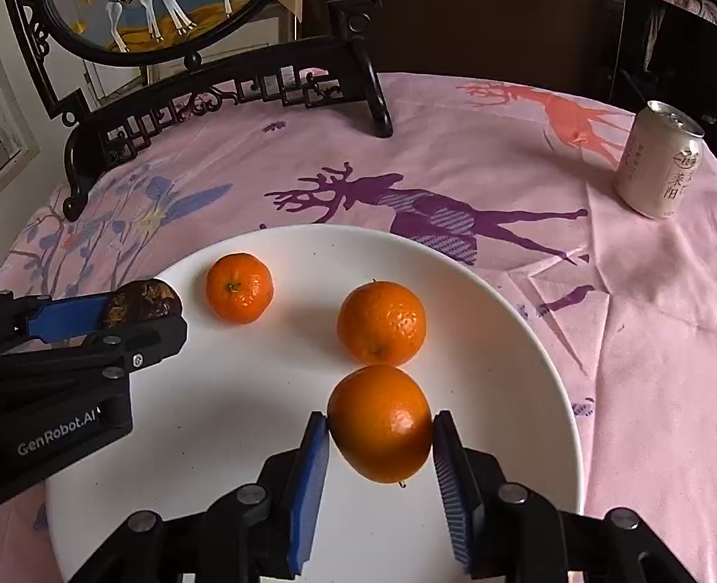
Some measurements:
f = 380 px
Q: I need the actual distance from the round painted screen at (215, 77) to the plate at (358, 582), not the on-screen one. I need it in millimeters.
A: Approx. 444 millimeters
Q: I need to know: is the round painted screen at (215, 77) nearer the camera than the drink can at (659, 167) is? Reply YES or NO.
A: NO
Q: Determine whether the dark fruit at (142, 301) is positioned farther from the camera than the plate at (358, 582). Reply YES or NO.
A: YES
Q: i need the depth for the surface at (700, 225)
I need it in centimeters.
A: Approx. 23.3 centimeters
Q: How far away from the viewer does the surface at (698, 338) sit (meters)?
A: Approx. 0.166 meters
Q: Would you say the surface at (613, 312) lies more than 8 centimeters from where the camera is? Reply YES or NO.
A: YES
